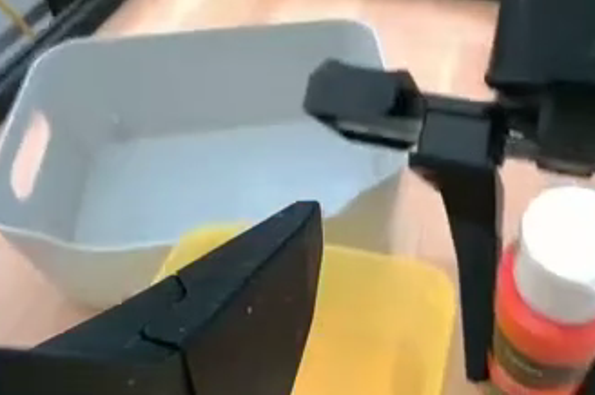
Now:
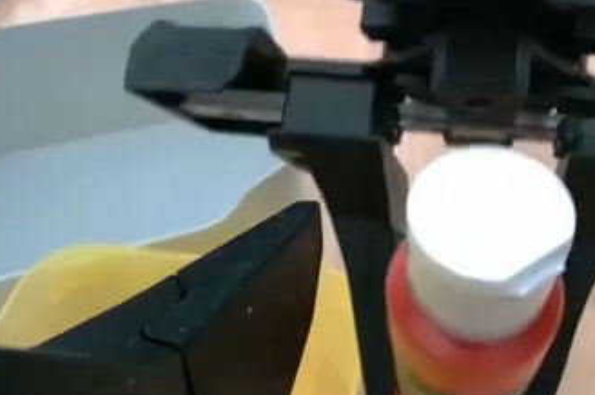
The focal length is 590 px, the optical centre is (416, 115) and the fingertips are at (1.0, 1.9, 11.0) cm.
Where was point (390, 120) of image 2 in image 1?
[498, 148]
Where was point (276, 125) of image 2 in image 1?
[411, 145]
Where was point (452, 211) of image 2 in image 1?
[555, 231]
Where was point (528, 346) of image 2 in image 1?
out of view
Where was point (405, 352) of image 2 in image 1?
[505, 327]
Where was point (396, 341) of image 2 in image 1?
[498, 318]
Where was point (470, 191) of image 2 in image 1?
[571, 215]
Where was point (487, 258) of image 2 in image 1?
[574, 264]
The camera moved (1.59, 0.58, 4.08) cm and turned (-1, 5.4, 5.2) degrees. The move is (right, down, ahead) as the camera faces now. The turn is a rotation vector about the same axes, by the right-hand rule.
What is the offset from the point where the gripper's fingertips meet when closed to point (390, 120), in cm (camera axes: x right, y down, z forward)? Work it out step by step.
Match in image 1: (498, 148)
Lens distortion: small
Without the rotation = (498, 148) rotated by (1, -5.4, -5.2) degrees = (444, 132)
Parallax in x = 444 - 390 = 54 px
Pixels from centre = 444 - 416 = 28 px
Depth = (focal length × move right - pixels from centre × move ahead) / parallax = (590 × 1.59 - 28 × 4.08) / 54 = (938.1 - 114.24) / 54 = 823.86 / 54 = 15.3 cm
Right of the camera = (x - centre x) × depth / focal length = (390 - 416) × 15.3 / 590 = -0.7 cm
Down from the camera = (y - centre y) × depth / focal length = (120 - 115) × 15.3 / 590 = 0.1 cm
From the fingertips = (right, down, depth) - fingertips = (-0.7, 0.1, 15.3) - (1.0, 1.9, 11.0) = (-1.7, -1.8, 4.3) cm
Between the fingers? no
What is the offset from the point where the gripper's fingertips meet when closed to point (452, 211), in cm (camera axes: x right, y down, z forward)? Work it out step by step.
Match in image 1: (555, 231)
Lens distortion: small
Without the rotation = (555, 231) rotated by (1, -5.4, -5.2) degrees = (506, 208)
Parallax in x = 506 - 452 = 54 px
Pixels from centre = 506 - 416 = 90 px
Depth = (focal length × move right - pixels from centre × move ahead) / parallax = (590 × 1.59 - 90 × 4.08) / 54 = (938.1 - 367.2) / 54 = 570.9 / 54 = 10.6 cm
Right of the camera = (x - centre x) × depth / focal length = (452 - 416) × 10.6 / 590 = 0.6 cm
Down from the camera = (y - centre y) × depth / focal length = (211 - 115) × 10.6 / 590 = 1.7 cm
From the fingertips = (right, down, depth) - fingertips = (0.6, 1.7, 10.6) - (1.0, 1.9, 11.0) = (-0.4, -0.2, -0.4) cm
Between the fingers? yes
